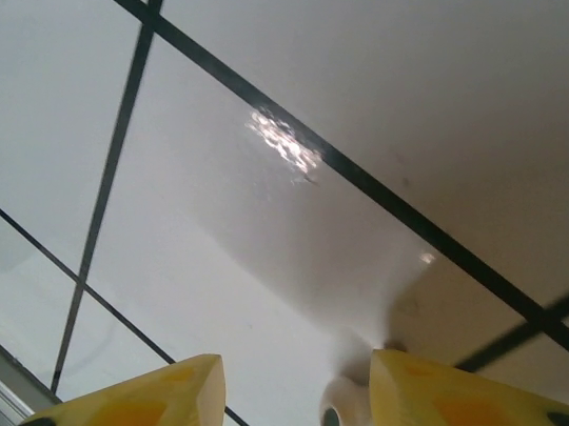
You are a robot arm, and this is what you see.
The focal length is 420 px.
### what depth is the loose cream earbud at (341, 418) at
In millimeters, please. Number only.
102

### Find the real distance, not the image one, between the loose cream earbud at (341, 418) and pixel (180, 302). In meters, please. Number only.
0.057

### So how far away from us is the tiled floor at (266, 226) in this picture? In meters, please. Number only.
0.098

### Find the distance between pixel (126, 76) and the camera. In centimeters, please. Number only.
9.8

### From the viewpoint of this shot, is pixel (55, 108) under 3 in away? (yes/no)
no

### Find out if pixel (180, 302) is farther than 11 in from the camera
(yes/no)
no

